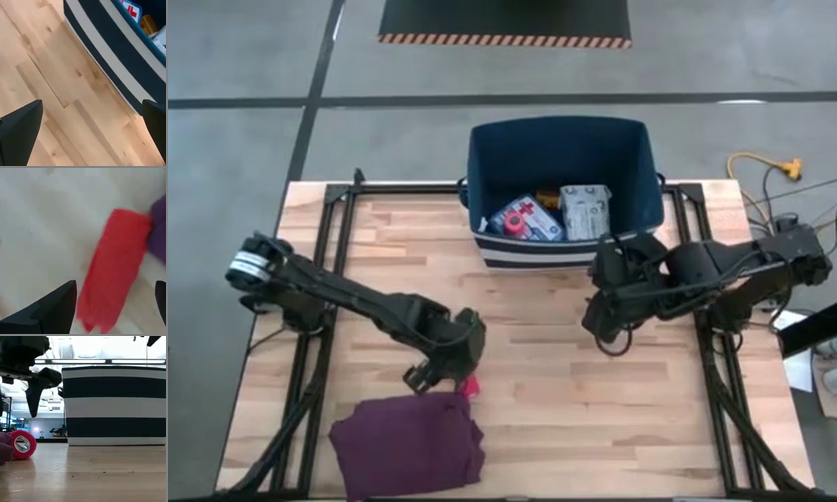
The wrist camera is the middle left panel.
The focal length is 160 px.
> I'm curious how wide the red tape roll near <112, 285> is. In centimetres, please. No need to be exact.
5 cm.
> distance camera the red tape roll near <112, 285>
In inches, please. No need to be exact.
7 in.
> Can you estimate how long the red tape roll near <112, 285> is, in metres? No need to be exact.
0.14 m.
